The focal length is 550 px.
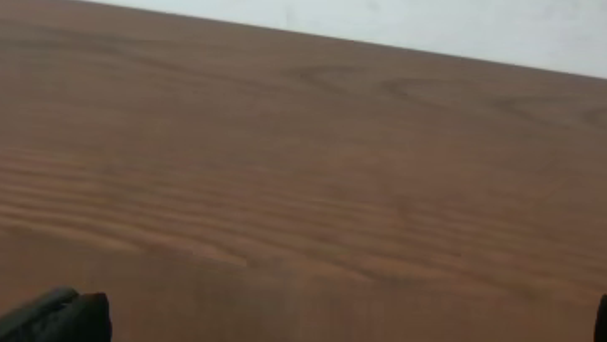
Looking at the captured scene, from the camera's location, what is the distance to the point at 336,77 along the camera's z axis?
1.742ft

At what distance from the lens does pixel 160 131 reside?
42.9cm

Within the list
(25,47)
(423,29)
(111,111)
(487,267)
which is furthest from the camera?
(423,29)

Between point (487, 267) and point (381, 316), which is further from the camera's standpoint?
point (487, 267)

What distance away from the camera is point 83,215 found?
35.0cm

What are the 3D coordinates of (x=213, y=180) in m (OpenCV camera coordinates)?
(-0.061, 0.006, 0.388)

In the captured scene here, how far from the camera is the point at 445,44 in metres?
0.600

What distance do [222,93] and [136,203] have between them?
15.6 cm

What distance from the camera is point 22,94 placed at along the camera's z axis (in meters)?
0.452

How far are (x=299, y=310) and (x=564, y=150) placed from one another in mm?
299

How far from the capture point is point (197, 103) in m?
0.468

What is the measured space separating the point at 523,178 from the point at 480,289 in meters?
0.135

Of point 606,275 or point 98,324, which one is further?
point 606,275

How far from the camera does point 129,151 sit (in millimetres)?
406

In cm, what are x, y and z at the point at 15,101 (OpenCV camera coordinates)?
(-22.3, -5.5, 44.4)

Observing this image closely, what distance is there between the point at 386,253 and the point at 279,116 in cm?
17.0

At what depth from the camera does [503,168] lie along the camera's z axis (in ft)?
1.416

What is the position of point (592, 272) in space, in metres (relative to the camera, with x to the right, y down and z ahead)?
(0.190, 0.067, 0.345)

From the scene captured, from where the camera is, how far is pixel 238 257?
33.2 centimetres

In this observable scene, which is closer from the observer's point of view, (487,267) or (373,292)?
(373,292)

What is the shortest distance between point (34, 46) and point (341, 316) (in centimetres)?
39.5

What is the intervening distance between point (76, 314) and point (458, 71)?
1.772 ft

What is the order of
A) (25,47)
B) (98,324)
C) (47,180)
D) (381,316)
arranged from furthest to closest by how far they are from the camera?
1. (25,47)
2. (47,180)
3. (381,316)
4. (98,324)
